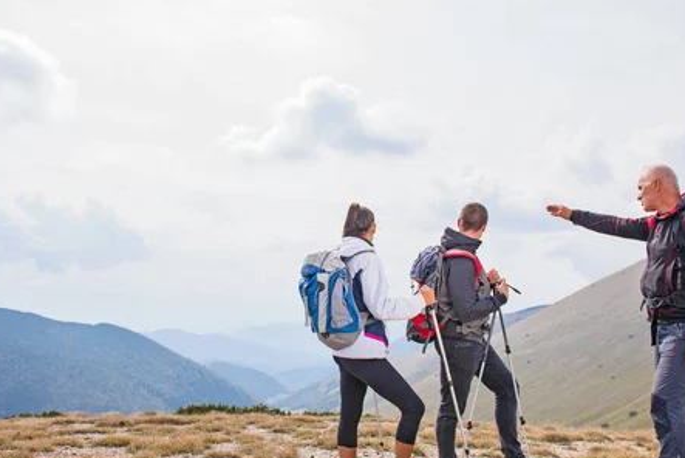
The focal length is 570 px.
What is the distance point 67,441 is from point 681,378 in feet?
39.1

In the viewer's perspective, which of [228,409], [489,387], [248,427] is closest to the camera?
[489,387]

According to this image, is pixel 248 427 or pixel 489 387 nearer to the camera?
pixel 489 387

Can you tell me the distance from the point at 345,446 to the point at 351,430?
0.32 metres

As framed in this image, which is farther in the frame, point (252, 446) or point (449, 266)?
point (252, 446)

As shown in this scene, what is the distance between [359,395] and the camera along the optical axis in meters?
7.67

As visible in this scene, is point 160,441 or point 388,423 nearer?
point 160,441

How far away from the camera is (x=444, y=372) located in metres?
8.08

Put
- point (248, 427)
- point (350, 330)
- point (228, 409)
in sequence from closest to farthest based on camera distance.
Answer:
point (350, 330) → point (248, 427) → point (228, 409)

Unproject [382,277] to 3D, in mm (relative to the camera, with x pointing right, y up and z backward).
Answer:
(504, -625, -7255)

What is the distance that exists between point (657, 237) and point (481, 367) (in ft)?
9.53

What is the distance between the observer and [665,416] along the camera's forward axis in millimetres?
7003

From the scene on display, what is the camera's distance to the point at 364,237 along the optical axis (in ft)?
24.9

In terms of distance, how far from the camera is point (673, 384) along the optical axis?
22.9 ft

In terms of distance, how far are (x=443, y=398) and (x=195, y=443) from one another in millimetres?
6033

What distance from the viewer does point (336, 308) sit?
694 centimetres

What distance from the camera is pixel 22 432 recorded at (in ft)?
43.8

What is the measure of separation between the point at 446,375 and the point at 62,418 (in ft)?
45.8

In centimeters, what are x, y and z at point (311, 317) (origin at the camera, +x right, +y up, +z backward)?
(-39, -112, -714)

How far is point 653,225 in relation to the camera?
25.4 ft

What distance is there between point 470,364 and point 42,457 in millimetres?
8576

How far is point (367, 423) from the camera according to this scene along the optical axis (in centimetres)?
1580

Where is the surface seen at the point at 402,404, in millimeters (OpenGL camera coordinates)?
(751, -2204, -7152)
